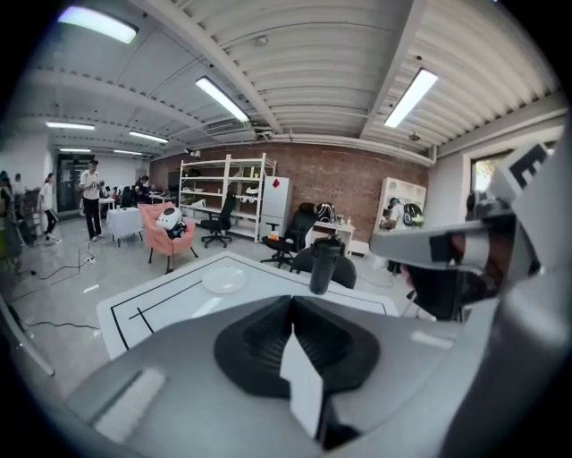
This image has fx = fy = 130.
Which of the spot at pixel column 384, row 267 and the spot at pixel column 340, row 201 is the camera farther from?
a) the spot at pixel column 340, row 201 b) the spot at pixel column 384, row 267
a)
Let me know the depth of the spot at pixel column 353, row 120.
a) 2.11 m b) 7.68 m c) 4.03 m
a)
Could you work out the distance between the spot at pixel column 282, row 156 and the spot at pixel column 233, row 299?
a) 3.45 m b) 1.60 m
a)
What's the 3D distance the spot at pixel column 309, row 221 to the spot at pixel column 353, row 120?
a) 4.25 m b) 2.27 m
b)
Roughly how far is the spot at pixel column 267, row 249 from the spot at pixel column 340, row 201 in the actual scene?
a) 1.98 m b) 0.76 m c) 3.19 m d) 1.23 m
a)
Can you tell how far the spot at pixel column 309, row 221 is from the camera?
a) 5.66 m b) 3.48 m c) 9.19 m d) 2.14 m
d)
